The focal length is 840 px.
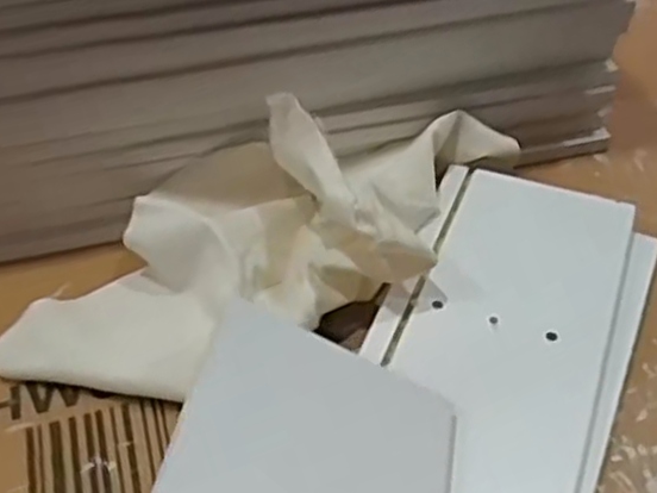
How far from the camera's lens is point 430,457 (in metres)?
0.384

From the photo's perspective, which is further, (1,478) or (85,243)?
(85,243)

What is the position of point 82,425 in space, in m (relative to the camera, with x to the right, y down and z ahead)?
(-0.127, 0.093, 0.441)

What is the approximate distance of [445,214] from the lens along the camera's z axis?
51.8 cm

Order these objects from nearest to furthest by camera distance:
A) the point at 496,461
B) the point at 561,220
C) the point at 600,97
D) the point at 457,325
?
the point at 496,461
the point at 457,325
the point at 561,220
the point at 600,97

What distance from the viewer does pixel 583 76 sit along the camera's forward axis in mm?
562

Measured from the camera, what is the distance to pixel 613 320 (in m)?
0.458

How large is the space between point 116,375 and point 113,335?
32mm

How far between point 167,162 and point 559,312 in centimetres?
25.7

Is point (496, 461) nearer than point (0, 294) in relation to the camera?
Yes

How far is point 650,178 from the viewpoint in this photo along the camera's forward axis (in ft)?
1.888

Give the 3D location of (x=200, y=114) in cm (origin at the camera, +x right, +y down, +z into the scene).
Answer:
(-7.9, -8.2, 52.6)

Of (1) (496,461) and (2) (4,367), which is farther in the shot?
(2) (4,367)

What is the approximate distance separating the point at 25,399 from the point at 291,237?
177 millimetres

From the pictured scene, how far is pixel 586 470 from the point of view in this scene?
40.0 centimetres

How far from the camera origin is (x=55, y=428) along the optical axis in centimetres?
44.1

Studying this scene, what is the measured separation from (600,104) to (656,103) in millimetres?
88

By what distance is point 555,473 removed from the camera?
392mm

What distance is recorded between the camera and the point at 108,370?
0.447 m

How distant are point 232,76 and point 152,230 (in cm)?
10.6

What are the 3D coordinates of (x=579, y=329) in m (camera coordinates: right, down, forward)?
(0.135, 0.044, 0.448)

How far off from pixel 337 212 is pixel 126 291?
0.147 meters

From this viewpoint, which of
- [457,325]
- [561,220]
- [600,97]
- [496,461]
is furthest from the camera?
[600,97]
